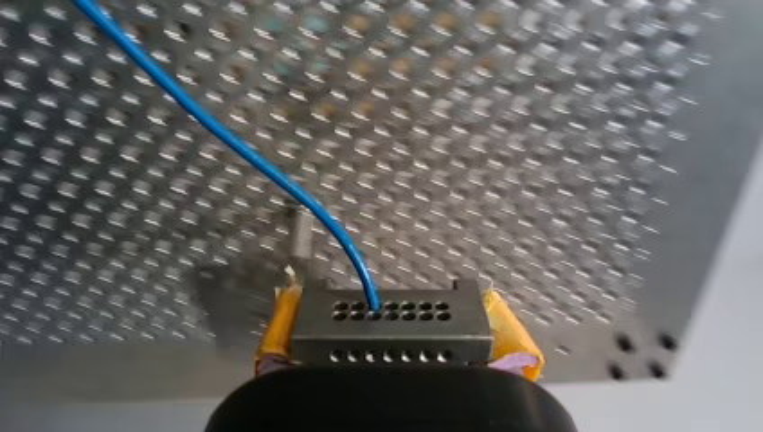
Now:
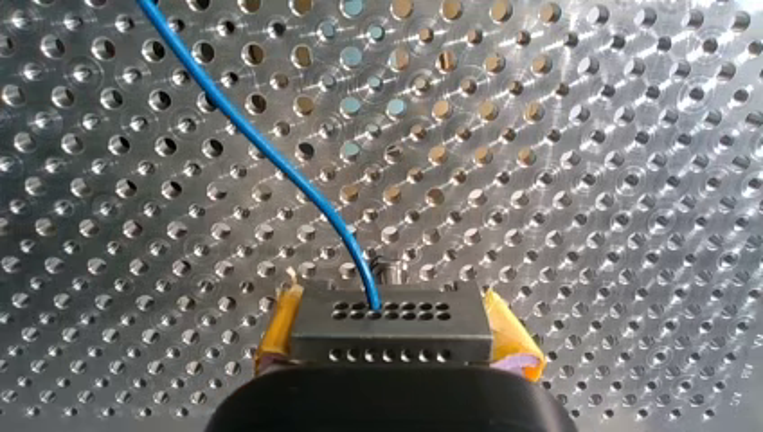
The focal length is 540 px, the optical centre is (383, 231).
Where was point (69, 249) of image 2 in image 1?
[23, 209]
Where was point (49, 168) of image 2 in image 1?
out of view
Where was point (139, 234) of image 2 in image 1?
[79, 194]
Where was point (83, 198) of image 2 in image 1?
[24, 167]
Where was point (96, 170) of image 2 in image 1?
[30, 142]
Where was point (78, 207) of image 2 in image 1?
[22, 174]
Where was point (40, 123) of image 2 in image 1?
out of view
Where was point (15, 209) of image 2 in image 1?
out of view
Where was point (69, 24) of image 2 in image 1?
out of view
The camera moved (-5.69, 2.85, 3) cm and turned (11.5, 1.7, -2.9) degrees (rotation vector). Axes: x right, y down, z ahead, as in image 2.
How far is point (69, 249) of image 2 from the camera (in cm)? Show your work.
Same point in image 1: (23, 209)
Lens distortion: small
With the camera's turn undone = (23, 209) rotated by (-11.5, -1.7, 2.9) degrees = (-5, 299)
Shift in x = -5 - 69 = -74 px
Pixels from centre = -5 - 383 = -388 px
Depth = (focal length · move right - pixels from centre · move ahead) / shift = (540 · (-5.69) - (-388) · 3) / (-74) = (-3072.6 - (-1164)) / (-74) = -1908.6 / (-74) = 25.8 cm
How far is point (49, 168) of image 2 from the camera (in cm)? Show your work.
Same point in image 1: out of view, so can't triangulate
Estimated depth ≈ 24.2 cm
